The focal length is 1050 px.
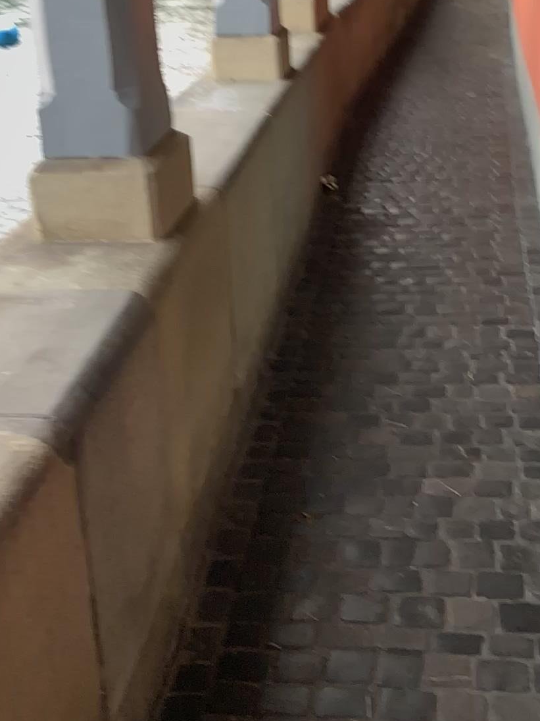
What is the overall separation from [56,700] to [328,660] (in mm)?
680

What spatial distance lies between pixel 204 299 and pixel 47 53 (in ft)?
2.33

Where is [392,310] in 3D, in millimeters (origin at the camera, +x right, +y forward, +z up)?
(438, 3734, 179)

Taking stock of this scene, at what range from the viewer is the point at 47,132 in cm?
229

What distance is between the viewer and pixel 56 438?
63.4 inches

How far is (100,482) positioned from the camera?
5.96ft

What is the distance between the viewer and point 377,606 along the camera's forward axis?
7.49 ft

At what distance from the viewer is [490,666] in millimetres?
2099

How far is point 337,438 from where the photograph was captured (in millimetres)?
2934

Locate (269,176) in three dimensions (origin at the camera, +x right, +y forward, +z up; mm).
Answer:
(-5, 3670, 648)

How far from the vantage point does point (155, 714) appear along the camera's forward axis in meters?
2.09

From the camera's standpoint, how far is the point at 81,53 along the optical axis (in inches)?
86.6

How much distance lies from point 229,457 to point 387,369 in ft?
2.25

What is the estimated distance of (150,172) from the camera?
2.33 metres

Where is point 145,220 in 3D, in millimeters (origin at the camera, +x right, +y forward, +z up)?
(-274, 2309, 307)

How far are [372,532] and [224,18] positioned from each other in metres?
2.29
